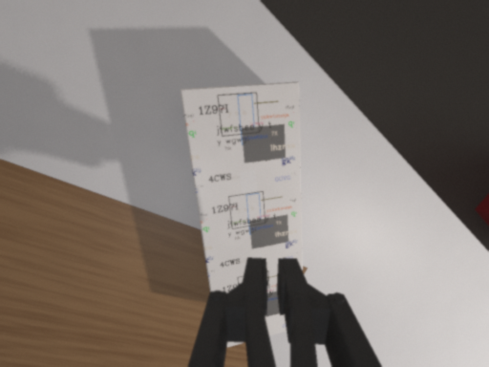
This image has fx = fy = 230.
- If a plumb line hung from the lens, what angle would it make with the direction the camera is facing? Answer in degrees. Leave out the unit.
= 19
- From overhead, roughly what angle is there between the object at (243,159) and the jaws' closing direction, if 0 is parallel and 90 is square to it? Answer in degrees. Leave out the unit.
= 86
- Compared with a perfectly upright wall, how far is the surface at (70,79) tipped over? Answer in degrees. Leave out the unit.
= 90
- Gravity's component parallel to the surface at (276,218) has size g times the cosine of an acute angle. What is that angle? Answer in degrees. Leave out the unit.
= 90
